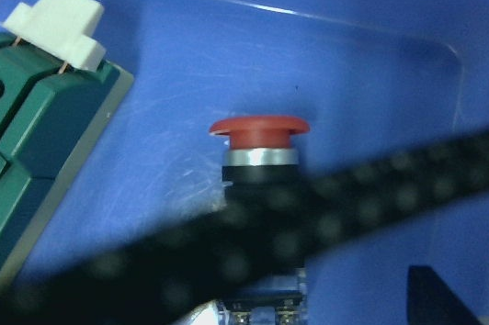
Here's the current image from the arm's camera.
Q: Tell me whether the hand should shift up or down, as the wrist camera sees it, to point at the red-headed push button located at (262,130).
A: up
Q: Compute the depth of the red-headed push button located at (262,130) in camera coordinates.
A: 155mm
Q: Find the left/right offset of the red-headed push button located at (262,130) relative to the tips of the gripper.
A: 6mm left
